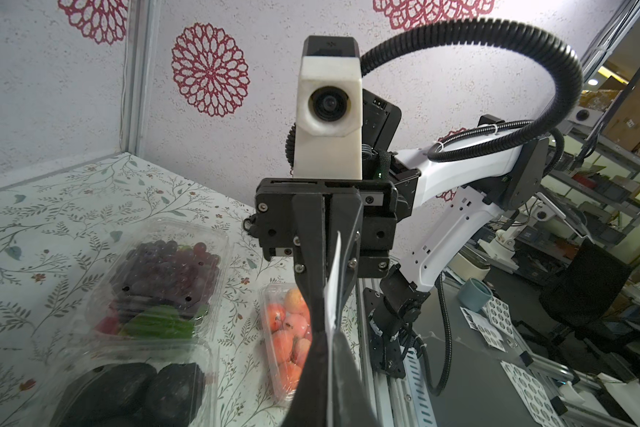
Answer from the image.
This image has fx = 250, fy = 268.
In which direction and by how much should the end effector translate sideways to align with the dark purple box at (167, 262)? Measure in centimetres. Write numbers in words.

left: twenty-four centimetres

how should u move the fingers to reach the black-fruit box at (129, 390) (side, height, depth)
Measure in centimetres. Write numbers in words.

left: twenty centimetres, down: eighteen centimetres, forward: eight centimetres

how far in front of the tool tip is the dark purple box at (167, 262), along the approach
Measure in centimetres. Write numbers in words.

twenty-two centimetres

